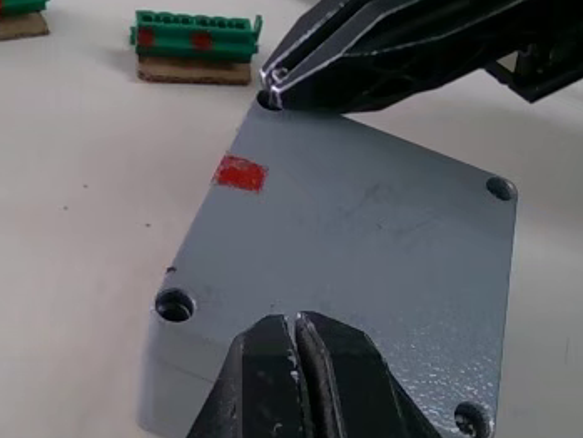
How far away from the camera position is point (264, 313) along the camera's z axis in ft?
0.436

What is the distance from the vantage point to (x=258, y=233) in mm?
145

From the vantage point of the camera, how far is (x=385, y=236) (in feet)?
0.504

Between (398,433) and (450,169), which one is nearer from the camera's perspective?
(398,433)

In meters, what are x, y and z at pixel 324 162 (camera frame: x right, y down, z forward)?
(0.008, -0.013, 0.163)

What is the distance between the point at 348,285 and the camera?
0.142 m

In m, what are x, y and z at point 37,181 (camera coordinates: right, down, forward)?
(-0.082, -0.012, 0.209)

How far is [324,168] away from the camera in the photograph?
0.162 meters

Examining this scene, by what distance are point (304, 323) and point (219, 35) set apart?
0.185 meters

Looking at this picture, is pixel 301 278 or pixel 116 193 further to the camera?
pixel 116 193

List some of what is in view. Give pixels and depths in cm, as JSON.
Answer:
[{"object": "flat lid", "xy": [365, 268], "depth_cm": 14.7}]

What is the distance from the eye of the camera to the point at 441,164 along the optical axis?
0.172 meters

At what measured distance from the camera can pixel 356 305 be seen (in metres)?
0.140

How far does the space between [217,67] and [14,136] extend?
8.3 centimetres

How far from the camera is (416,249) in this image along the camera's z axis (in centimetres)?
15.3

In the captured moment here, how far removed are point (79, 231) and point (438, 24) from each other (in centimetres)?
11.8
